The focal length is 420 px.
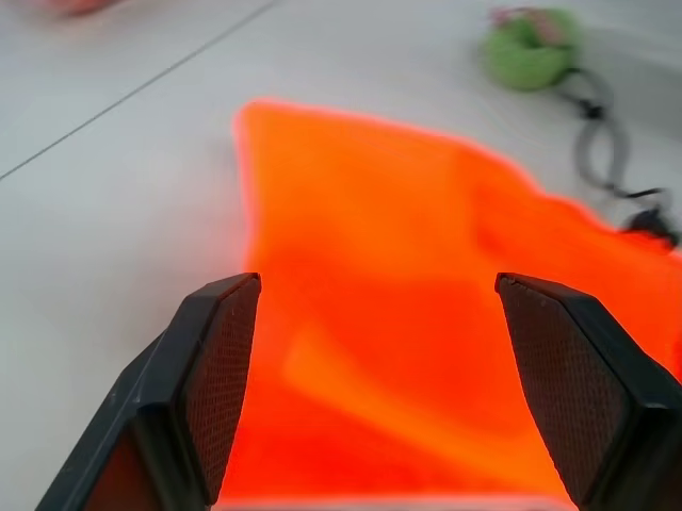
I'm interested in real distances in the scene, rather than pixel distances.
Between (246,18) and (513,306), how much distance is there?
29.5 cm

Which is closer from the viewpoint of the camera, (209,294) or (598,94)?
(209,294)

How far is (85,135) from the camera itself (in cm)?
22.7

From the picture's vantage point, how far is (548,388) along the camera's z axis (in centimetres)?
8.0

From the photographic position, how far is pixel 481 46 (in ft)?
0.967

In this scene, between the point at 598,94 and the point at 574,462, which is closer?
the point at 574,462

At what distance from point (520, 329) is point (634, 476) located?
37mm

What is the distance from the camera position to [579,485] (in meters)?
0.070

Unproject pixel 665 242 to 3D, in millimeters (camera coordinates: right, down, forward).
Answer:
(156, -7, 200)

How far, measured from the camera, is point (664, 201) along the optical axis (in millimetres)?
216

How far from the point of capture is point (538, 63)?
0.261 metres

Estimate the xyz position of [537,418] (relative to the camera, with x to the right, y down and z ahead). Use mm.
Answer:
(40, 33, 84)

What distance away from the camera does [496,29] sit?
0.952 feet

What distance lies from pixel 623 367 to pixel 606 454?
0.014 m

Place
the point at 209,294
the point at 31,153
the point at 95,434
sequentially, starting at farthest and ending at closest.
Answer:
the point at 31,153 → the point at 209,294 → the point at 95,434

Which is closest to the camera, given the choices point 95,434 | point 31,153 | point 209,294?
point 95,434

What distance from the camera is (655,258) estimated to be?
183 millimetres

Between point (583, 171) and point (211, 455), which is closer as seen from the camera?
point (211, 455)

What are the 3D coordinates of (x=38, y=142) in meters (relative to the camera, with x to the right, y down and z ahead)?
(-0.162, -0.062, 0.223)

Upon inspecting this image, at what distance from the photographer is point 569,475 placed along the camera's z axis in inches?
2.85

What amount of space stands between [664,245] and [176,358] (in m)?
0.225

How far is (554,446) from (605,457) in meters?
0.014

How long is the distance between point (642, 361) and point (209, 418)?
0.224 ft
